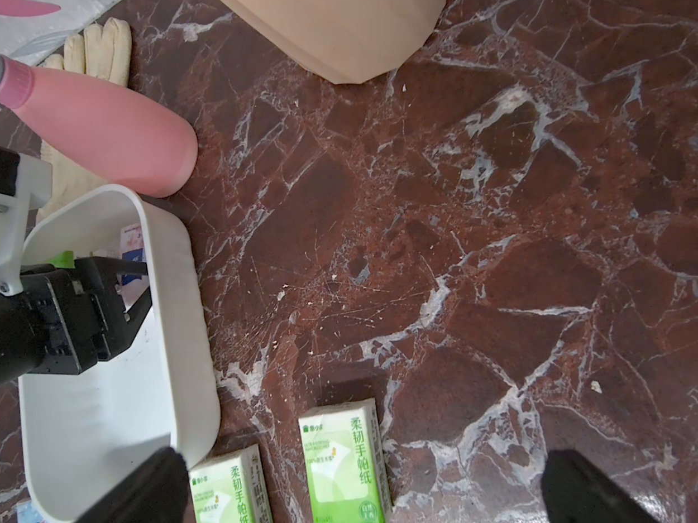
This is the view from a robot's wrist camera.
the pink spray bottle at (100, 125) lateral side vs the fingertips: left
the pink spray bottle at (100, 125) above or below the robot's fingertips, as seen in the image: above
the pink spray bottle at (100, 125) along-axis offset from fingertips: 0.25 m
